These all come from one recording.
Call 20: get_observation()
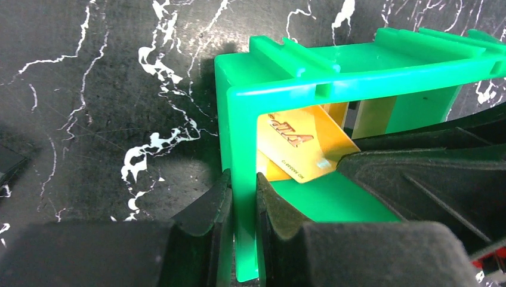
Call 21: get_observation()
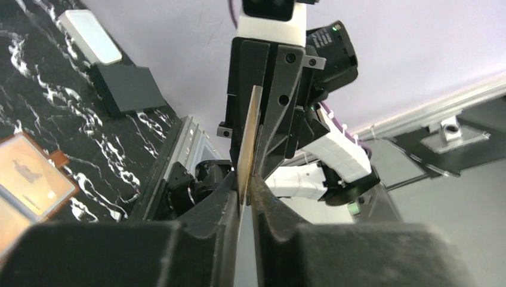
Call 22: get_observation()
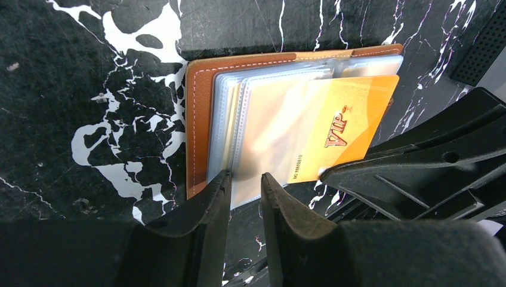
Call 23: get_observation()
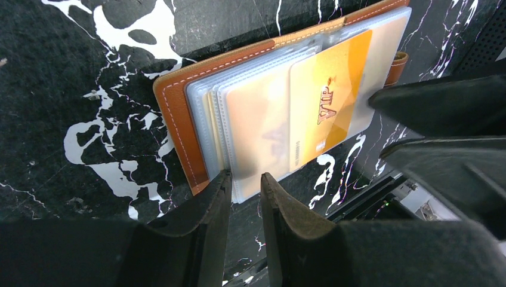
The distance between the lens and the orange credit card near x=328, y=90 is 6 inches.
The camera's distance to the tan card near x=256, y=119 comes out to 5 inches.
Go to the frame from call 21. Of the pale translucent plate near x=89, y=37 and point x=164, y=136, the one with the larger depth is point x=164, y=136.
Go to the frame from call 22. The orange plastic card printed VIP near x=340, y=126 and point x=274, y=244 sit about 4 inches from each other.
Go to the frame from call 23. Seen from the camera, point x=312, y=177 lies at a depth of 9 inches.
